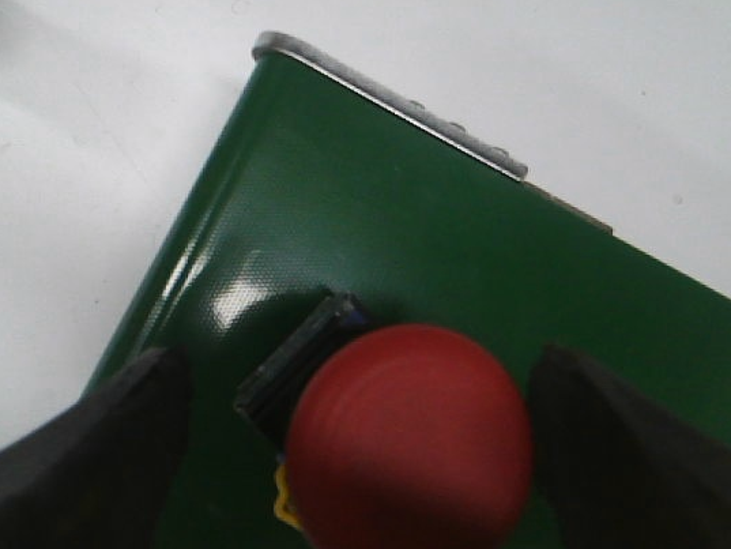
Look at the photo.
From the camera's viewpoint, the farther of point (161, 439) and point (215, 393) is point (215, 393).
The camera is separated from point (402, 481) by one hundred nine millimetres.
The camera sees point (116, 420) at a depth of ninety-six millimetres.
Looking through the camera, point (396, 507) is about one hundred nine millimetres away.
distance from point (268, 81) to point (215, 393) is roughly eighty millimetres
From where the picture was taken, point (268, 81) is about one hundred seventy millimetres away.
